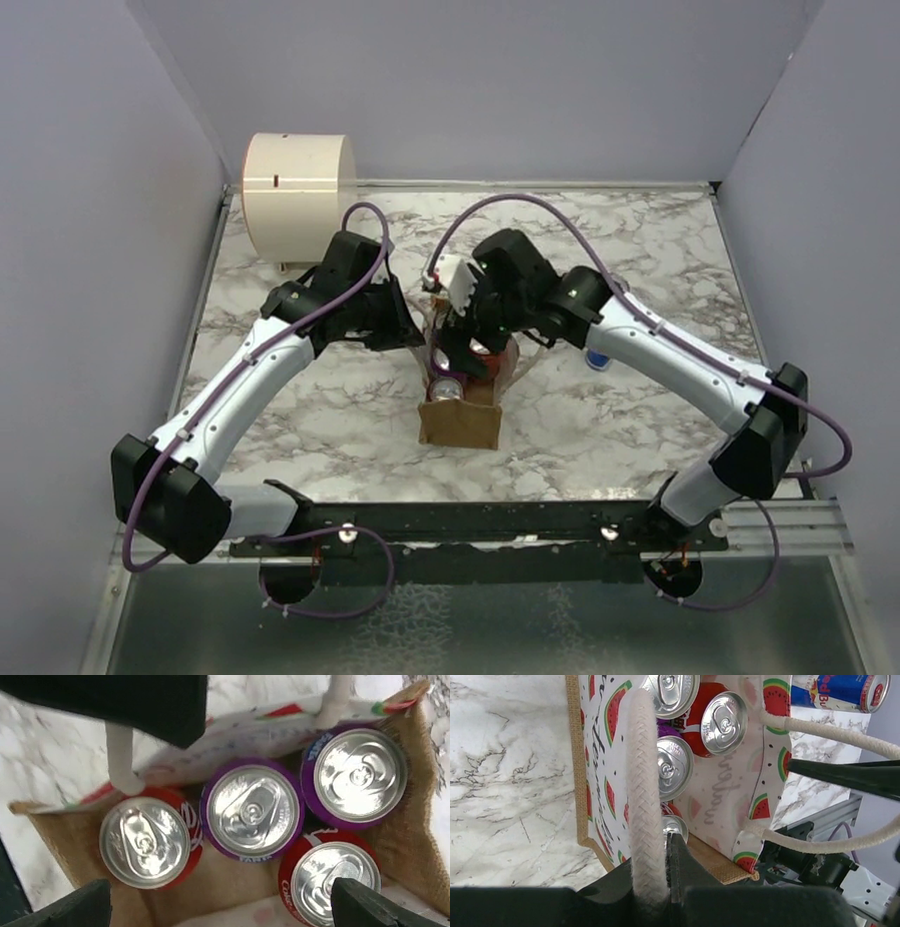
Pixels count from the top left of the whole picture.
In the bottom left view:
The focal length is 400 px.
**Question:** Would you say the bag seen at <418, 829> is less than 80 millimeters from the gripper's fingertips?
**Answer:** no

